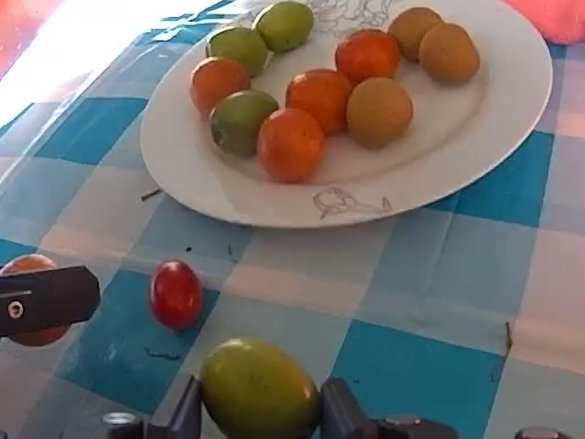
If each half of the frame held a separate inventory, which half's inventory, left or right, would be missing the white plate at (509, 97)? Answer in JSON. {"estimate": "left"}
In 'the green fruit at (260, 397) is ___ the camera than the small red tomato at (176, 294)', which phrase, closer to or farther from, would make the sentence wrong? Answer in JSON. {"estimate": "farther from"}
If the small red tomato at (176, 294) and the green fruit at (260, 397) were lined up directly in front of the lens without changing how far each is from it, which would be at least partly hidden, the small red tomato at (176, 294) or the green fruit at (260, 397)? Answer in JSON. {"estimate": "the small red tomato"}
